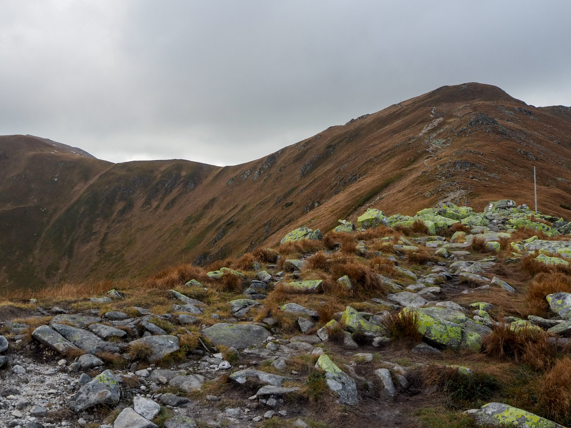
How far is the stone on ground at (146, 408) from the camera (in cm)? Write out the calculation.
Edges: (133, 398), (158, 414)
Physical size ≈ 38.5 cm
Apparent size = √((158 - 133)² + (414 - 398)²) = 30 px
Focal length ≈ 360 px
Depth = focal length · physical size / apparent size = 360 · 38.5 / 30 = 462.0 cm
